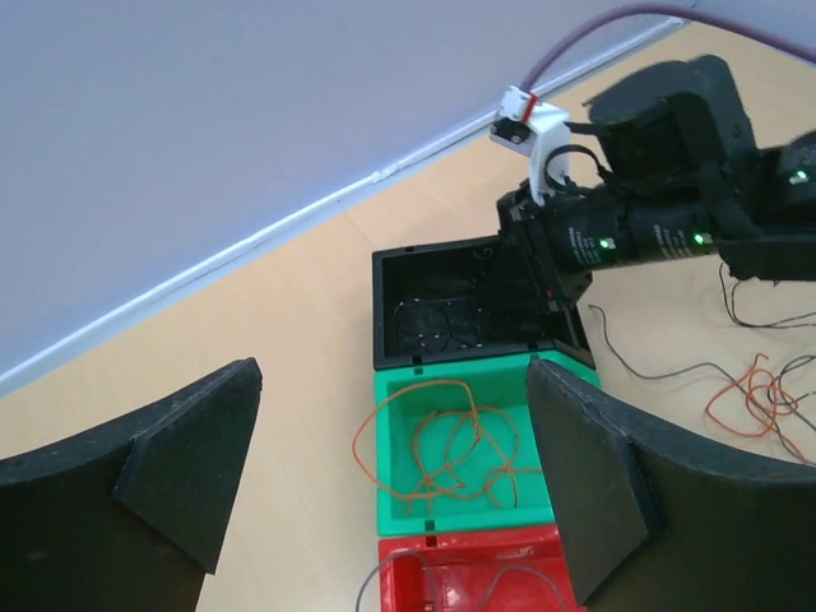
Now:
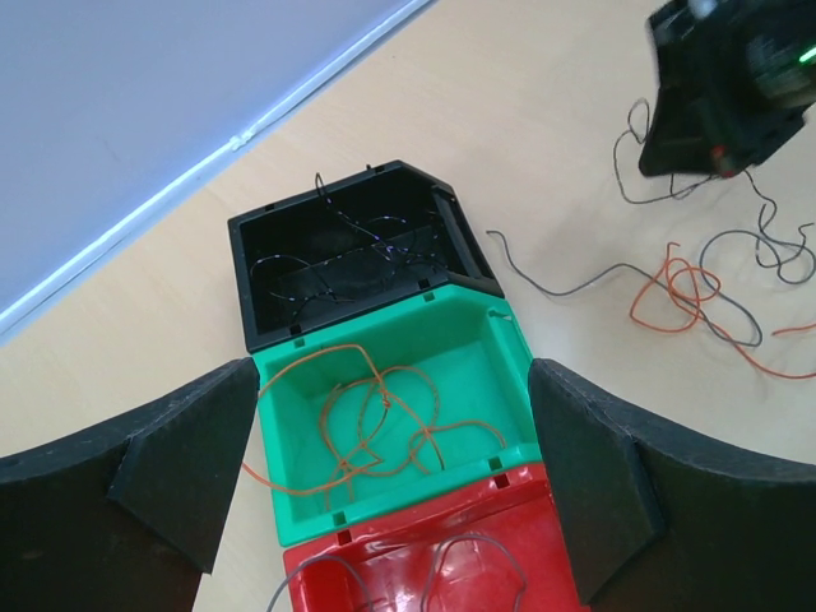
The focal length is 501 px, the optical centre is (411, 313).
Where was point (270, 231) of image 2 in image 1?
[405, 268]
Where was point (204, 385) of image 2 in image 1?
on the gripper
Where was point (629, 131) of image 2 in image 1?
hidden
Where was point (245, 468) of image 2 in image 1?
[342, 462]
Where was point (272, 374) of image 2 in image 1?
[391, 392]
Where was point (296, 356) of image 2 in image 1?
[413, 381]
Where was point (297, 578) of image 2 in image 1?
[386, 565]
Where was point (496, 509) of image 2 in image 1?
[554, 553]
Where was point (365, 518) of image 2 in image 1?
[448, 530]
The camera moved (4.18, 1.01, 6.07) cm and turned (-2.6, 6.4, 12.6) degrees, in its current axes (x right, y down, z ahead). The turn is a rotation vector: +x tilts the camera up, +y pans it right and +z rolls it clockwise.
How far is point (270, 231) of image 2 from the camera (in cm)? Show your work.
Match in image 1: (405, 268)
Lens distortion: small
With the camera's turn undone = (405, 268) rotated by (2.6, -6.4, -12.6) degrees = (337, 253)
Disparity in x = 337 − 270 = 67 px
Pixels from centre = 337 − 411 = -74 px
Depth = (focal length × move right − pixels from centre × move ahead) ÷ disparity = (501 × 4.18 − (-74) × 6.07) ÷ 67 = (2094.18 − (-449.18)) ÷ 67 = 2543.36 ÷ 67 = 38.0 cm
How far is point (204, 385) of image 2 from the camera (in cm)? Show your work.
Match in image 1: it moves with the camera, so can't triangulate
Depth by eye ≈ 11.9 cm
